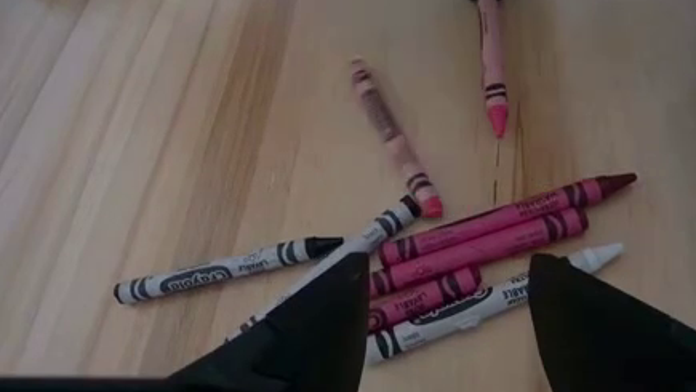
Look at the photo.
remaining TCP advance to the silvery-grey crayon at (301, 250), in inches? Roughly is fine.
approximately 3 inches

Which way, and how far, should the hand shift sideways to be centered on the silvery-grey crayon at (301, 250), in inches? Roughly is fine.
left by 2 inches

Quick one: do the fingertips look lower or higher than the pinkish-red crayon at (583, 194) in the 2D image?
lower

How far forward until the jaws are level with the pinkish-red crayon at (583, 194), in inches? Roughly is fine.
approximately 3 inches

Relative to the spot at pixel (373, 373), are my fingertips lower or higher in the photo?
higher

